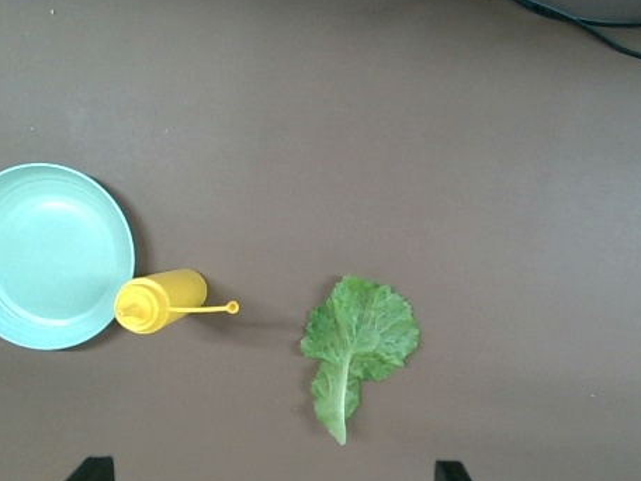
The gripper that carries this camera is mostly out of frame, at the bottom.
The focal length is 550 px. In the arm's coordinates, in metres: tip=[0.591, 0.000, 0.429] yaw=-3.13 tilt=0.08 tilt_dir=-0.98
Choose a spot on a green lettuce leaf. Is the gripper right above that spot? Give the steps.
Green lettuce leaf: at (357, 336)
Where the gripper would land: (318, 309)
Offset right in the picture ≈ 0.042 m
Offset up in the picture ≈ -0.027 m
Picture right, in the arm's axes = (cos(yaw), sin(yaw)) = (cos(-3.13), sin(-3.13)) = (-1.000, -0.012)
Picture up, in the arm's axes = (-sin(yaw), cos(yaw)) = (0.012, -1.000)
Move = offset right · picture right + offset up · picture up = 0.042 · (-1.000, -0.012) + (-0.027) · (0.012, -1.000) = (-0.042, 0.026) m
Goal = tip + move = (0.591, 0.000) + (-0.042, 0.026) = (0.549, 0.026) m
Length of the move = √((-0.042)² + 0.026²) = 0.049 m
Lined up (within 0.02 m)? 0.049 ≥ 0.02, so no
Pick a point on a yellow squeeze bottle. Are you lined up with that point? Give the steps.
Yellow squeeze bottle: at (162, 300)
Where the gripper would land: (318, 309)
Offset right in the picture ≈ -0.126 m
Offset up in the picture ≈ 0.025 m
Picture right, in the arm's axes = (cos(yaw), sin(yaw)) = (cos(-3.13), sin(-3.13)) = (-1.000, -0.012)
Picture up, in the arm's axes = (-sin(yaw), cos(yaw)) = (0.012, -1.000)
Move = offset right · picture right + offset up · picture up = -0.126 · (-1.000, -0.012) + 0.025 · (0.012, -1.000) = (0.126, -0.023) m
Goal = tip + move = (0.591, 0.000) + (0.126, -0.023) = (0.717, -0.023) m
Length of the move = √(0.126² + (-0.023)²) = 0.128 m
Lined up (within 0.02 m)? 0.128 ≥ 0.02, so no
